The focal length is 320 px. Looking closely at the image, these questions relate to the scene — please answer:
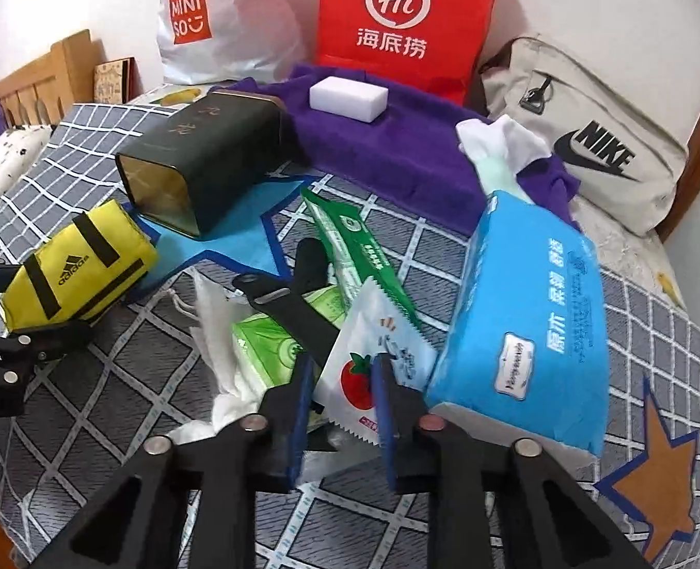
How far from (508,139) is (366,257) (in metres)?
0.221

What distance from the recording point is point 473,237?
0.713 feet

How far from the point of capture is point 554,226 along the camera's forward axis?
0.171m

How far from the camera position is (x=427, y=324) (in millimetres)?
188

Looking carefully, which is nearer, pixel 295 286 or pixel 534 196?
pixel 295 286

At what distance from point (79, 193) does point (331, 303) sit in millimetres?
282

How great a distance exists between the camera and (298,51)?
38.0cm

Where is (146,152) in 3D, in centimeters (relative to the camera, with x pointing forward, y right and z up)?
(16.4, -13.3, 8.7)

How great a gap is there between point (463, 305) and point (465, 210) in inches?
4.01

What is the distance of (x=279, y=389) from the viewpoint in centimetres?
9.3

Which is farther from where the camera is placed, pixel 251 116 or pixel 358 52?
pixel 358 52

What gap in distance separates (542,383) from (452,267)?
0.403 ft

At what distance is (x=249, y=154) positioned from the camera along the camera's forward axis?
0.702 ft

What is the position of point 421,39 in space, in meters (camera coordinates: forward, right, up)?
(0.313, 0.094, 0.315)

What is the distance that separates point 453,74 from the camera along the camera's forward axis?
13.18 inches

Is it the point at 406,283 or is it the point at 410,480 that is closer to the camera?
the point at 410,480

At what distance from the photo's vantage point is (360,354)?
0.390 feet
